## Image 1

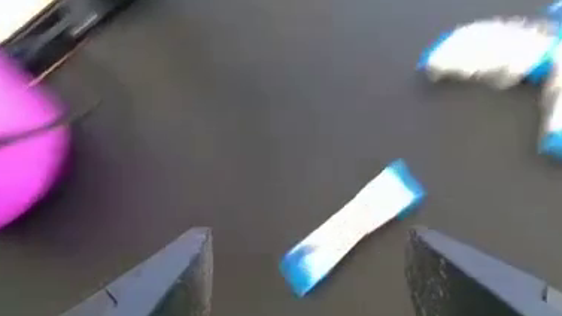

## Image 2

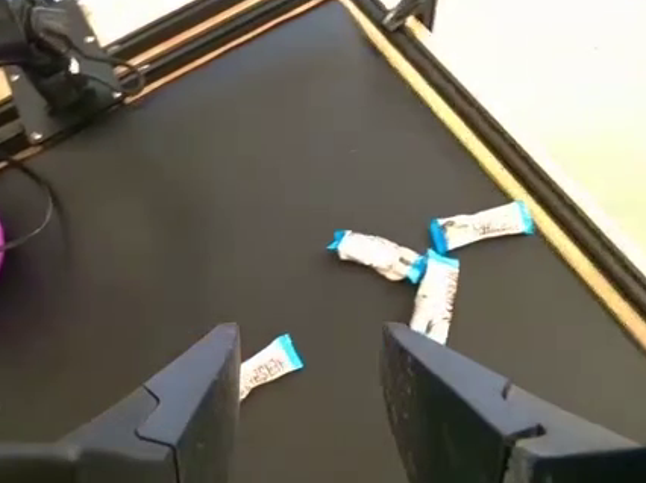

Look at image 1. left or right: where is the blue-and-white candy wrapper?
Right.

